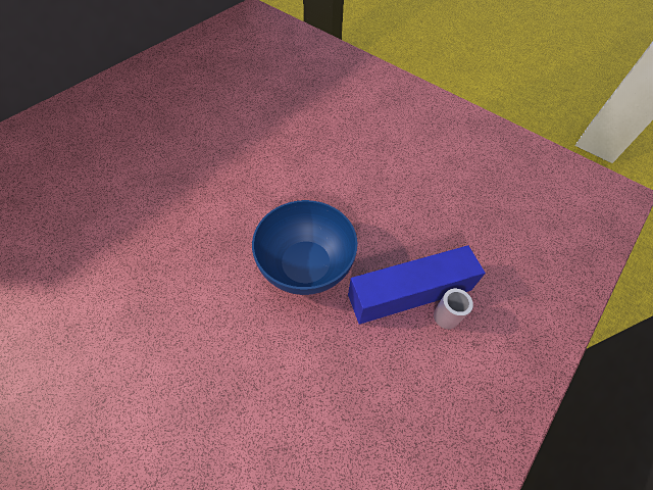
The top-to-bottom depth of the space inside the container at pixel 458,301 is 44 millimetres.
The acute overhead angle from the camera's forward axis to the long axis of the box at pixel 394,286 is 70°.
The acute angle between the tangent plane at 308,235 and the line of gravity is 54°.
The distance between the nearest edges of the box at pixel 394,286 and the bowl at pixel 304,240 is 8 millimetres.
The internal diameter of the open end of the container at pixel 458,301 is 25 millimetres.
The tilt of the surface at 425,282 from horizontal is 0°.
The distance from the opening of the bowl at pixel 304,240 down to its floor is 50 millimetres.
